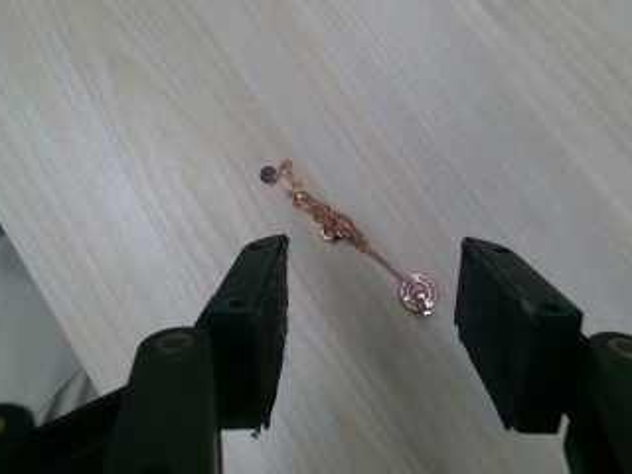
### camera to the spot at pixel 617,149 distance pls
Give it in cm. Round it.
15 centimeters

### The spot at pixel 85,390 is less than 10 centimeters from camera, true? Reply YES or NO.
NO

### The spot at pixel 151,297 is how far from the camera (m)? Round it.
0.16 meters

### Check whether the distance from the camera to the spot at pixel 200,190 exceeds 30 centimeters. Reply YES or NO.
NO

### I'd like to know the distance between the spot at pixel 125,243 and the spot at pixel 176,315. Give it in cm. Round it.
3 centimeters

